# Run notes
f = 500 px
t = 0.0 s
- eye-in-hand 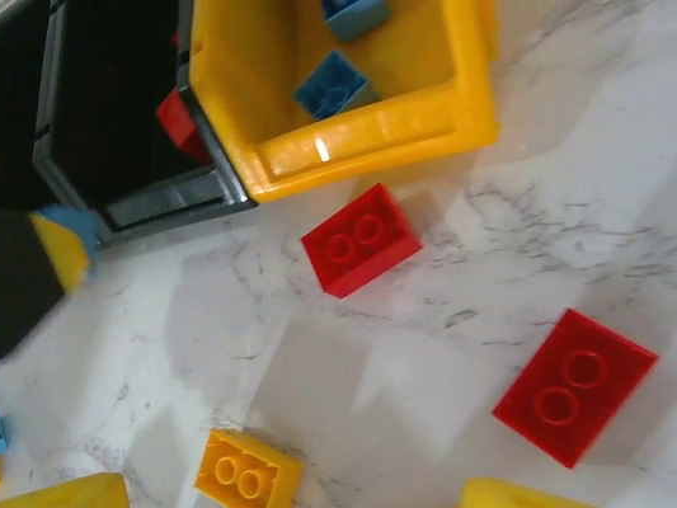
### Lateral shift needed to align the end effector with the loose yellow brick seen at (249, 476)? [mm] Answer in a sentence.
I need to move sideways to line up with the loose yellow brick seen at (249, 476), and the move is 22 millimetres to the left.

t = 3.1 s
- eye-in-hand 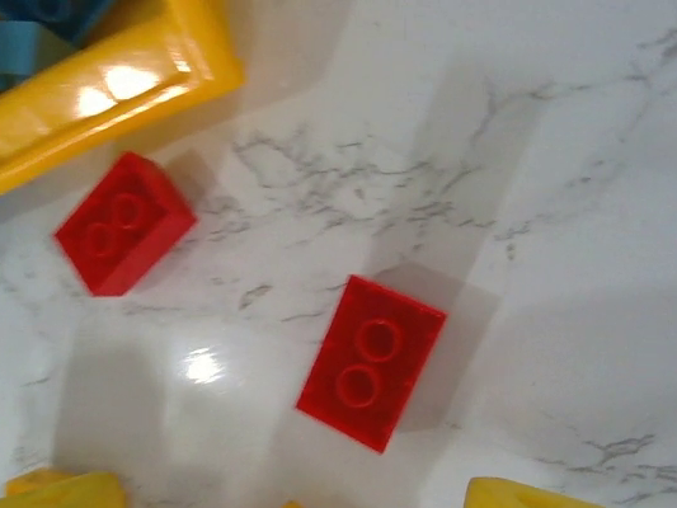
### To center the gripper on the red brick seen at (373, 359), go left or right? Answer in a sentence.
From the hand's current position, the red brick seen at (373, 359) is to the right.

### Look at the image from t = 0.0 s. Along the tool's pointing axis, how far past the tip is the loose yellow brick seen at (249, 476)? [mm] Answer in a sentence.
Moving straight along its axis, the tool tip reaches the level of the loose yellow brick seen at (249, 476) after 118 millimetres.

